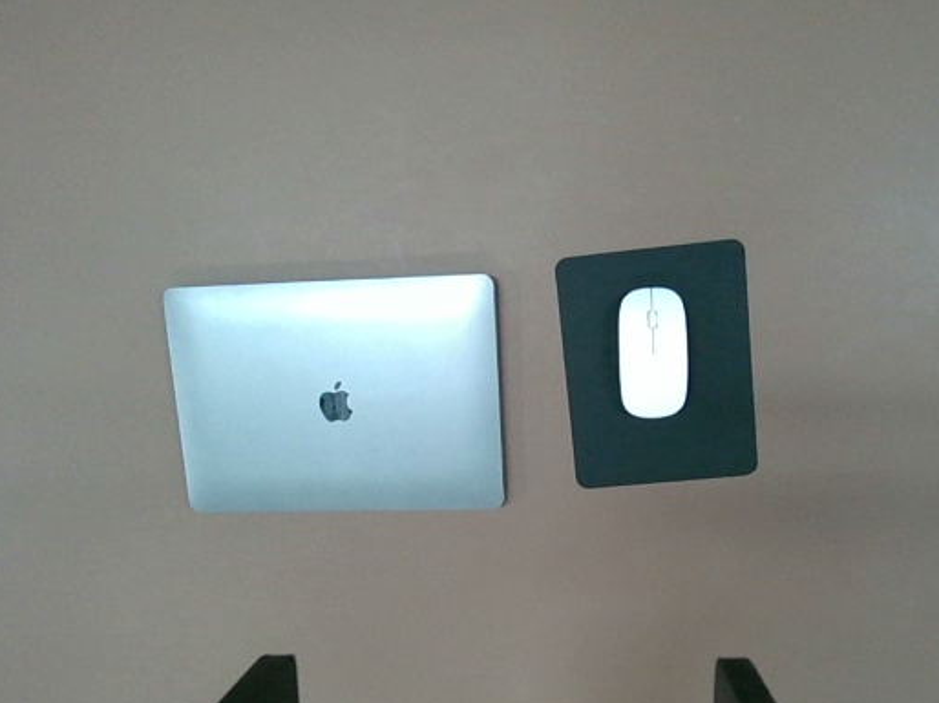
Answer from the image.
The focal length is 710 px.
Prompt: Next: overall length of the silver laptop. I need it in cm.
Response: 30.3 cm

Prompt: The silver laptop — how wide is it in reality (cm)?
Response: 20.9 cm

Prompt: How far are the white mouse seen at (x=651, y=314) and the silver laptop seen at (x=335, y=393) from each other (cm)?
Response: 29.3 cm

Prompt: how long is the thing, the white mouse seen at (x=651, y=314)
I need it in cm.
Response: 11.1 cm

Prompt: For my lab report, what is the width of the white mouse seen at (x=651, y=314) (cm)?
Response: 5.6 cm

Prompt: How far does the silver laptop lie from the point of view of this shot (cm)?
Response: 64.6 cm

